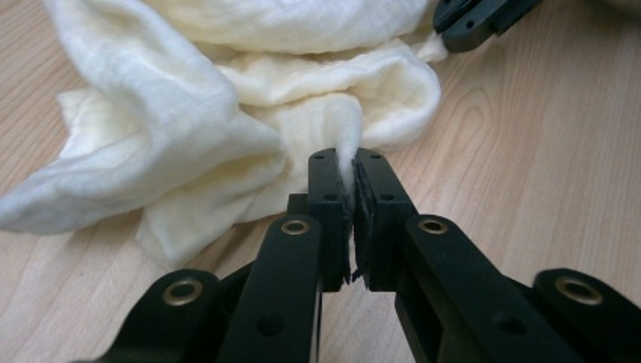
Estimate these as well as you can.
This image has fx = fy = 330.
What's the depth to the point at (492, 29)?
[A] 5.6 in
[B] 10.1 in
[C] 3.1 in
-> A
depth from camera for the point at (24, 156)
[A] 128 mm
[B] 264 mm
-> A
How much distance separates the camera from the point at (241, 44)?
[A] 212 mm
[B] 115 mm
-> B
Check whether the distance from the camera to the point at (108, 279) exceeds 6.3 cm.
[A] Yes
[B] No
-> A
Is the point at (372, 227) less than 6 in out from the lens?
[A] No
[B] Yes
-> B
